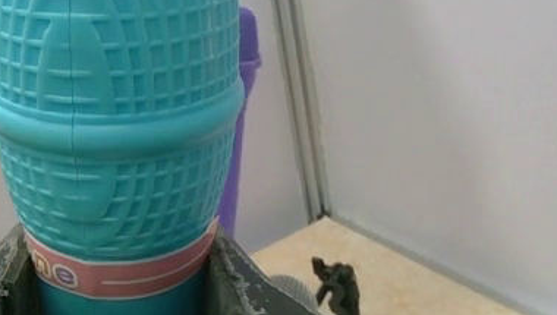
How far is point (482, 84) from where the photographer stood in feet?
2.443

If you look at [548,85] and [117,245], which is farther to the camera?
[548,85]

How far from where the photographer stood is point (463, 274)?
0.856m

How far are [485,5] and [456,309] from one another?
1.138 ft

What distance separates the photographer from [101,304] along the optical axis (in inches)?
4.29

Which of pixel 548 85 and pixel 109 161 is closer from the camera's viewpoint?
pixel 109 161

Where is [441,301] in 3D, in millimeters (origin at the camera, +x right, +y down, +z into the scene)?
(188, 171, 815)

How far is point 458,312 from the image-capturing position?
790 millimetres

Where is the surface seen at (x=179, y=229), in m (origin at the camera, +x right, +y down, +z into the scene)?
(-0.017, 0.012, 0.108)

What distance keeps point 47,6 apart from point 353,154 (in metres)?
0.885

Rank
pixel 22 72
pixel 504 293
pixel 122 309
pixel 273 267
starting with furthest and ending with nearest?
1. pixel 273 267
2. pixel 504 293
3. pixel 122 309
4. pixel 22 72

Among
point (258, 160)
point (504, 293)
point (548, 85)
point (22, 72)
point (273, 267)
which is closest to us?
point (22, 72)

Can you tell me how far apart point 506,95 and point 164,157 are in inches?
26.83

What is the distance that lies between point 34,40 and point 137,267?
0.043m

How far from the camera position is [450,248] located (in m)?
0.880

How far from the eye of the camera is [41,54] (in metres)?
0.087

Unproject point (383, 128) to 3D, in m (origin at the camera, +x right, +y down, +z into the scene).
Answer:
(0.133, -0.039, 0.892)

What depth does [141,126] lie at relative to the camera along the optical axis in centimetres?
9.3

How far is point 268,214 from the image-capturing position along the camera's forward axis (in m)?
1.028

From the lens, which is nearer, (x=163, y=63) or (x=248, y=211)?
(x=163, y=63)

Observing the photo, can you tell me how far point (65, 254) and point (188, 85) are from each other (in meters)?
0.037

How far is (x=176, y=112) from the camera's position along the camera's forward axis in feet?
0.313

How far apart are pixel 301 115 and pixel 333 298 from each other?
1.596ft
